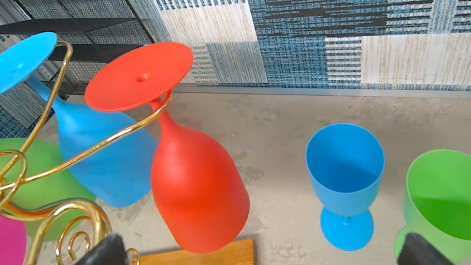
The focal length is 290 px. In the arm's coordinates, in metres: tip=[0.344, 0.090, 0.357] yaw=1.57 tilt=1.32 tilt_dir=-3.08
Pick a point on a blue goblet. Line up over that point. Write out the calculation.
Blue goblet: pixel (345, 152)
Going straight down, the gripper lands: below the picture
Error right in the picture ≈ 0.061 m
Error up in the picture ≈ 0.184 m
Picture right, in the arm's axes = (cos(yaw), sin(yaw)) = (cos(1.57), sin(1.57)) = (0.001, 1.000)
Picture up, in the arm's axes = (-sin(yaw), cos(yaw)) = (-1.000, 0.001)
Move = error right × picture right + error up × picture up = 0.061 × (0.001, 1.000) + 0.184 × (-1.000, 0.001) = (-0.184, 0.061) m
New position = tip + move = (0.344, 0.090) + (-0.184, 0.061) = (0.160, 0.151) m
Length of the move = √((-0.184)² + 0.061²) = 0.194 m
Lined up already (within 0.02 m)? 0.194 ≥ 0.02, so no
